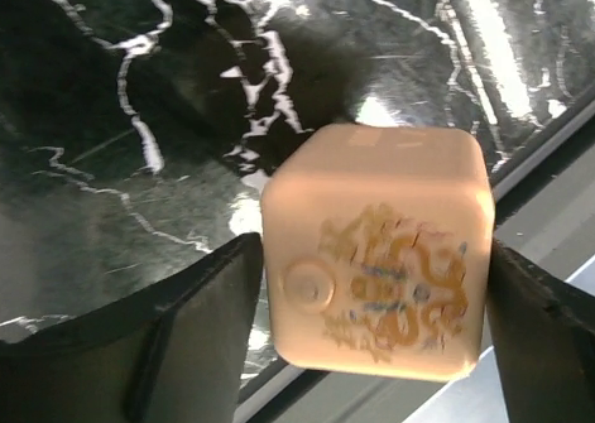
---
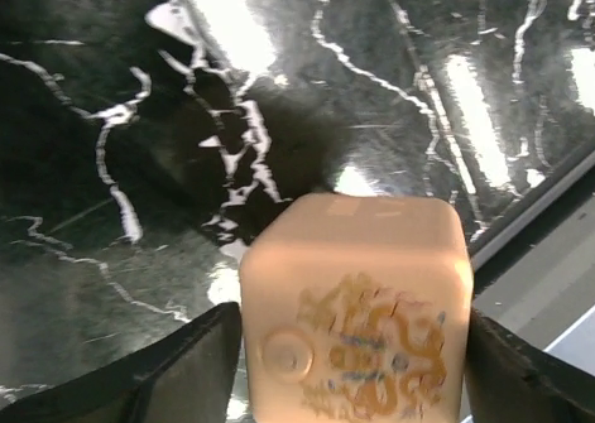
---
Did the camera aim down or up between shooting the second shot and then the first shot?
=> down
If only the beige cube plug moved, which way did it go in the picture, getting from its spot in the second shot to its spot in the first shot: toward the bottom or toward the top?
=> toward the top
